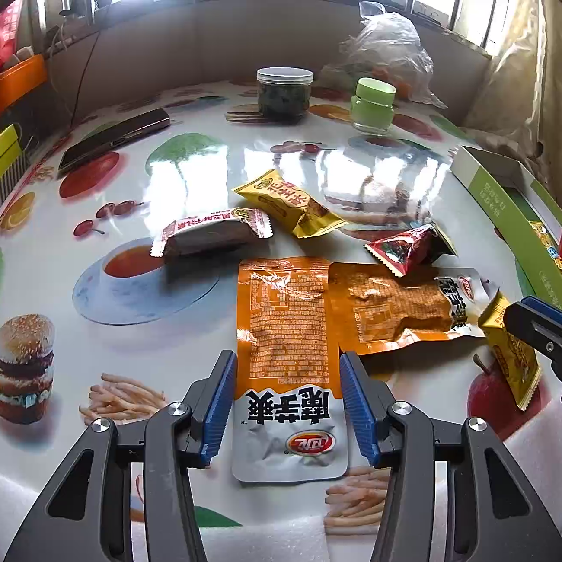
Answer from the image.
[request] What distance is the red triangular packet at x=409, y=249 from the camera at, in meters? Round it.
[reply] 0.15 meters.
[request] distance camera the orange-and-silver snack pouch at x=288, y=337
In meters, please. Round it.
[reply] 0.13 meters.
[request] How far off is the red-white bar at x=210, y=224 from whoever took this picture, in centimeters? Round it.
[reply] 15 centimeters.
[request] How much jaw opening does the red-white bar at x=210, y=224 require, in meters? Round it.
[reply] 0.02 meters.
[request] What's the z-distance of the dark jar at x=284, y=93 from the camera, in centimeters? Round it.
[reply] 25 centimeters.
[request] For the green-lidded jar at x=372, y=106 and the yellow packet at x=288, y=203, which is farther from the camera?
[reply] The green-lidded jar.
